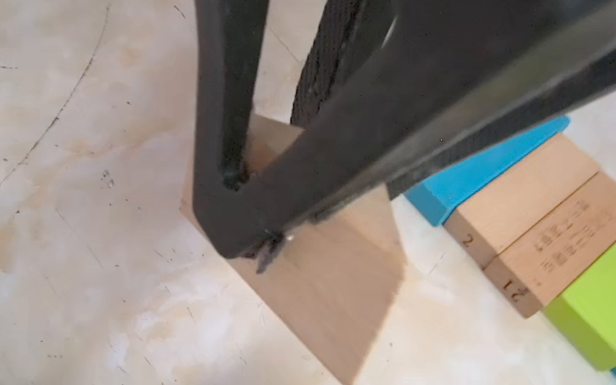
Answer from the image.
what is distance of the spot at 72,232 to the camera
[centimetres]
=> 18.7 centimetres
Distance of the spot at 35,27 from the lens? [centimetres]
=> 24.7 centimetres
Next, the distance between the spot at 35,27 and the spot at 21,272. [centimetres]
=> 13.7 centimetres
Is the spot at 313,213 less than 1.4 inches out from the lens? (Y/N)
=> N
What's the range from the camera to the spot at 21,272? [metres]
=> 0.174 metres
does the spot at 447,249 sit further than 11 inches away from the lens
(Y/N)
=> N
